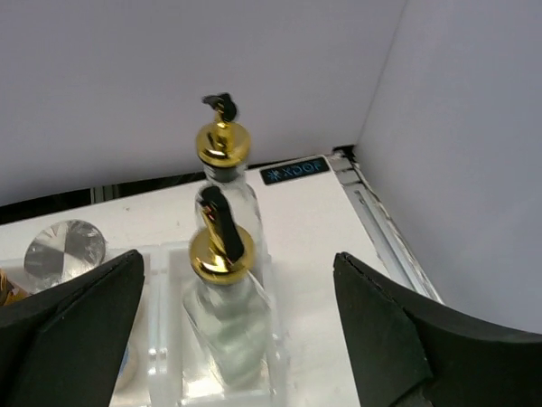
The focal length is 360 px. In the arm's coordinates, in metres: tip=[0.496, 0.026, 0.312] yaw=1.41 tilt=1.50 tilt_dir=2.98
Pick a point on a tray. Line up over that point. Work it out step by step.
Tray: pixel (235, 402)
Going straight down, the gripper lands at: (251, 382)
Offset right in the image ≈ -0.015 m
Offset up in the image ≈ -0.019 m
Image right, in the arm's axes = (cos(yaw), sin(yaw)) = (cos(1.41), sin(1.41)) = (0.160, 0.987)
Image up, in the arm's axes = (-sin(yaw), cos(yaw)) = (-0.987, 0.160)
Move = offset right × image right + offset up × image up = -0.015 × (0.160, 0.987) + (-0.019) × (-0.987, 0.160) = (0.016, -0.018) m
New position = tip + move = (0.496, 0.026) + (0.016, -0.018) = (0.512, 0.008) m
Length of the move = √(0.016² + (-0.018)²) = 0.024 m
Lined up before moving (within 0.02 m)? 0.024 ≥ 0.02, so no
